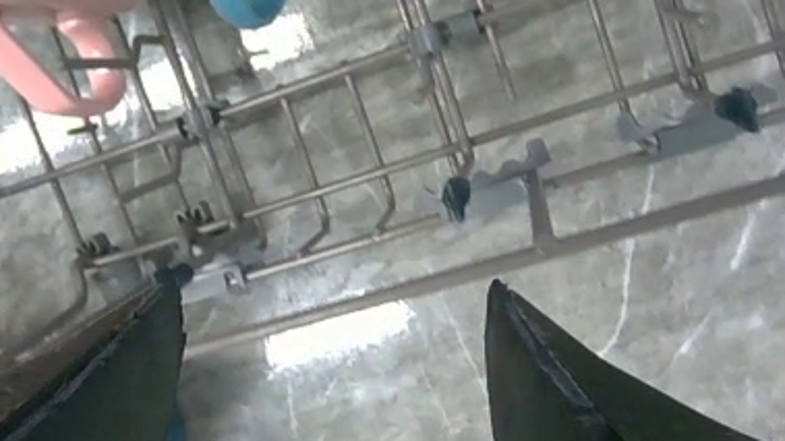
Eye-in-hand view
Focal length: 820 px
### In the left-right direction, how far is the handle at (x=251, y=5) from the fingers?
1. left by 3 centimetres 2. right by 3 centimetres
1

